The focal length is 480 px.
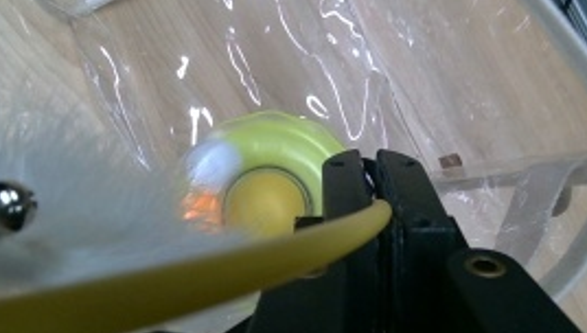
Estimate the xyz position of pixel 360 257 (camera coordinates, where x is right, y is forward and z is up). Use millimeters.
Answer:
(11, 80, -15)

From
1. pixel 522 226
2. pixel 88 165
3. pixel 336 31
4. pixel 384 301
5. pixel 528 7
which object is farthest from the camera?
pixel 336 31

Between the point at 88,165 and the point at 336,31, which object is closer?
the point at 88,165

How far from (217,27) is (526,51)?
0.830 ft

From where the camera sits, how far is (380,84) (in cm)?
36.6

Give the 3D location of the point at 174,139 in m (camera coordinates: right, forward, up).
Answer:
(-0.084, 0.345, 0.020)

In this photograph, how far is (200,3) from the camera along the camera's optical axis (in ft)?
1.158

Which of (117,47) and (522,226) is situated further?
(117,47)

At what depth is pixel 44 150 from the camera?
0.334 m

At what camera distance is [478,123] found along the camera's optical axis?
37.4cm

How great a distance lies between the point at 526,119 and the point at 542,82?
36mm

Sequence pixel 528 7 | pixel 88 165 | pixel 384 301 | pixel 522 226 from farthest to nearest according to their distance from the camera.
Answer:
pixel 88 165 → pixel 522 226 → pixel 528 7 → pixel 384 301

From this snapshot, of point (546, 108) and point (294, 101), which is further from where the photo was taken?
point (546, 108)

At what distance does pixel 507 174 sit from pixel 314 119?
165mm

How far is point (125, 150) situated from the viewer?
1.118ft

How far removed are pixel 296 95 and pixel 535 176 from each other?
19.5 centimetres

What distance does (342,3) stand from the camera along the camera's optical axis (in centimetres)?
36.6

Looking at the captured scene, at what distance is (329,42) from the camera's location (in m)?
0.363

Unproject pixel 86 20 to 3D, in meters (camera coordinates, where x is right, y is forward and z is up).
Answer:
(-0.145, 0.343, 0.103)

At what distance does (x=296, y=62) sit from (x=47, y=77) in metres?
0.173

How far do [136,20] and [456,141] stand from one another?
257 mm

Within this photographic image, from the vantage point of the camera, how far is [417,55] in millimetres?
371

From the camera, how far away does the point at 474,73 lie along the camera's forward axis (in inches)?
14.81
